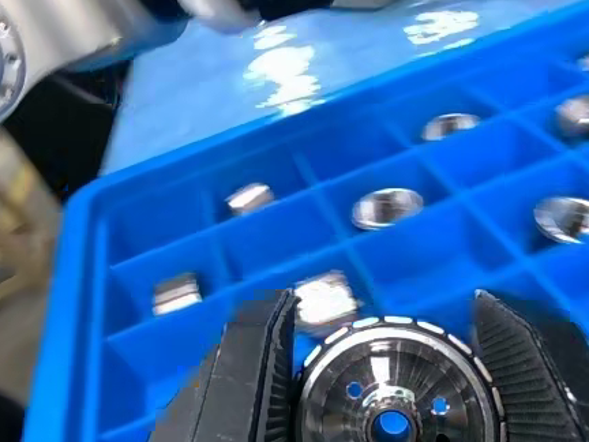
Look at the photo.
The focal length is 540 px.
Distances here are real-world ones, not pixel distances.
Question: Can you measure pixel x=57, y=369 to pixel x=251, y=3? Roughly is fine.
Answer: ~15 cm

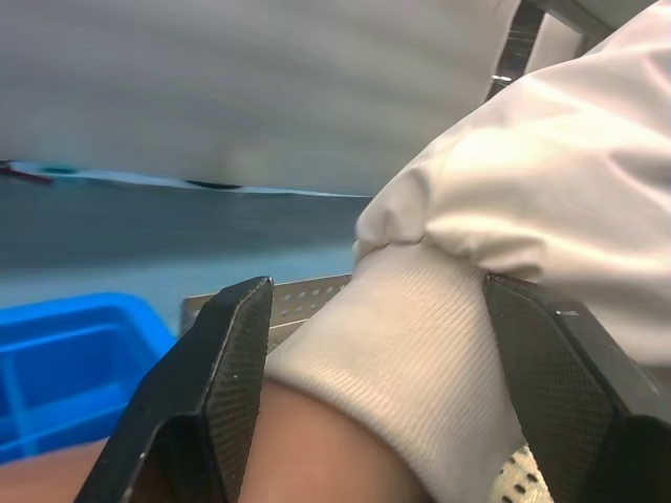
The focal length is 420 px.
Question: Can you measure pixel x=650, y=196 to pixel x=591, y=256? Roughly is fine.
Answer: ~2 cm

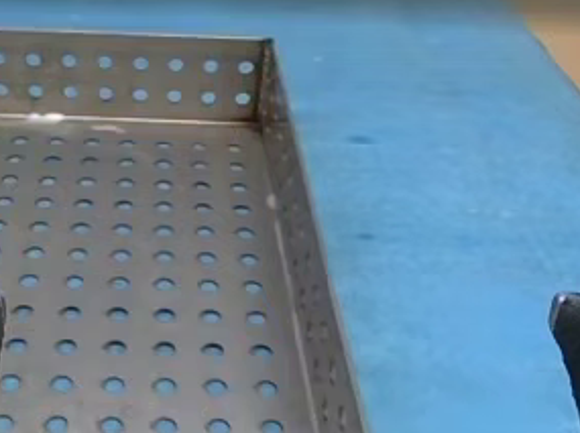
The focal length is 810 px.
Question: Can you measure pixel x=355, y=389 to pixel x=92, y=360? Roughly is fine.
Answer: ~9 cm

